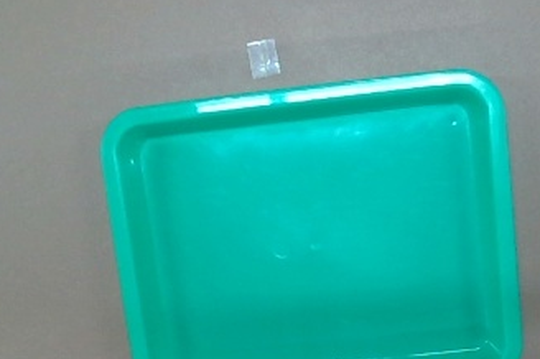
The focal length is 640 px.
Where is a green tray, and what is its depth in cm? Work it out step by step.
Pixel: (125, 262)
Edge pixels: (118, 265), (514, 224)
Span in pixels = sqrt((514 - 118)**2 + (265 - 224)**2) = 398 px
Physical span ~ 33.8 cm
Depth = focal length * physical span / span in pixels = 640 * 33.8 / 398 = 54.4 cm
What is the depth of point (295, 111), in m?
0.540
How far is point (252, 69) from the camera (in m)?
0.544
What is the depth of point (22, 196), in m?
0.570
